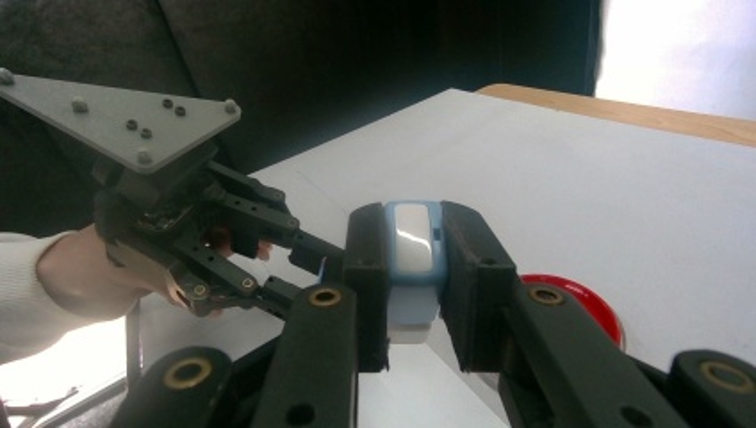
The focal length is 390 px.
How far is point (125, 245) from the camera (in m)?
0.18
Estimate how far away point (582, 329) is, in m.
0.06
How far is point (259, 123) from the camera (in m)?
1.17
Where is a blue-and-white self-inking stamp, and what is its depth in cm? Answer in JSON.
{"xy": [416, 257], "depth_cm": 8.9}
